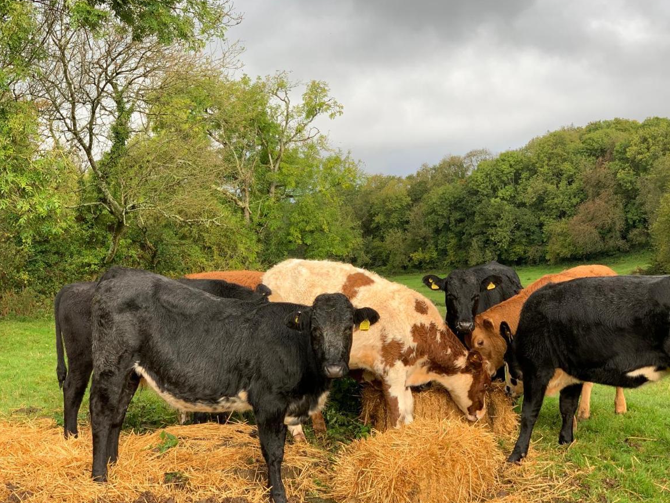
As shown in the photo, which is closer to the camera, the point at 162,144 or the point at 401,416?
the point at 401,416

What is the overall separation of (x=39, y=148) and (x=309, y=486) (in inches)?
608

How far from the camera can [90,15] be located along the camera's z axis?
1596 centimetres

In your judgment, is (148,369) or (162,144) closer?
(148,369)

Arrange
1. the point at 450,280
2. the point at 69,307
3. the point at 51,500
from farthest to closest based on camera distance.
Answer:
the point at 450,280
the point at 69,307
the point at 51,500

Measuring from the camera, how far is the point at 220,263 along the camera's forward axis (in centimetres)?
2975

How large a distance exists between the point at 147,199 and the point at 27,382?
1242 cm

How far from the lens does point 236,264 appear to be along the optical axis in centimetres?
3029

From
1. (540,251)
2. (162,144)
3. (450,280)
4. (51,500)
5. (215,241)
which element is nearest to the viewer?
(51,500)

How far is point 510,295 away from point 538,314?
481 cm

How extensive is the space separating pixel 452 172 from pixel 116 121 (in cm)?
5879

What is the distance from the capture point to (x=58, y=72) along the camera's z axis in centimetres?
2029

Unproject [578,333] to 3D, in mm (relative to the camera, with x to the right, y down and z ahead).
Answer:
(2853, 958, 6187)

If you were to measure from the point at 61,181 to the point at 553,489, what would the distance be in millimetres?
15384

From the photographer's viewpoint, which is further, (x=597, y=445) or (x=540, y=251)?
(x=540, y=251)

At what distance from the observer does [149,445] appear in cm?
609

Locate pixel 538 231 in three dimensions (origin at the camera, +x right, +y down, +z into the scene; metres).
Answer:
(22.20, -2.21, 57.76)

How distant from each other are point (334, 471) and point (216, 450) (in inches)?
54.8

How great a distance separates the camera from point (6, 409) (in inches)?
335

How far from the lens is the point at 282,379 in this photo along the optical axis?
5.19 metres

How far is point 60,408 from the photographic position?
8.53 metres

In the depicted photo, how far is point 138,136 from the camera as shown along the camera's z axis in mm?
23322

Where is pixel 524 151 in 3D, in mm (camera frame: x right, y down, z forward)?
(24883, -13201, 69516)
